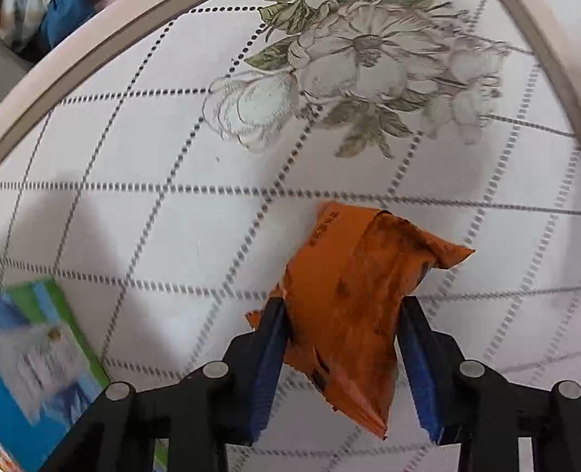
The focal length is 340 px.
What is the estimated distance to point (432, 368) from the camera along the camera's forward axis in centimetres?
7.8

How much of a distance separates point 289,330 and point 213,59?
0.511 ft

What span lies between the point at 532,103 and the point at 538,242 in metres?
0.095

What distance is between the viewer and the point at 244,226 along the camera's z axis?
184 mm

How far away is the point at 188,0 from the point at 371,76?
0.131 metres

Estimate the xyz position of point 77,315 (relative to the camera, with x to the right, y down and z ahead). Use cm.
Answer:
(-14.7, 5.5, 19.3)

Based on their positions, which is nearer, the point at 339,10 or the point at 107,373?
the point at 339,10

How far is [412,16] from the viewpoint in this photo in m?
0.169

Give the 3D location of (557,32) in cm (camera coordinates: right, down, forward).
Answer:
(19.9, -15.7, 16.3)

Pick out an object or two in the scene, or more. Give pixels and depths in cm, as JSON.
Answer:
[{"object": "crumpled orange snack packet", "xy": [360, 282], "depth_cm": 11.2}, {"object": "table", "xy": [162, 194], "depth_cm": 18.4}]

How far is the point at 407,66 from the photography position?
0.173m

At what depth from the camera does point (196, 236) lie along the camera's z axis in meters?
0.186

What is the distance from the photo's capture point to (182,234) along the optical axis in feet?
0.610

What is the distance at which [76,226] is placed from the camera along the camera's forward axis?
0.619 ft

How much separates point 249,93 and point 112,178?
3.83 inches

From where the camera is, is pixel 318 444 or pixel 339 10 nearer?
pixel 339 10

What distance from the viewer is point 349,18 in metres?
0.172
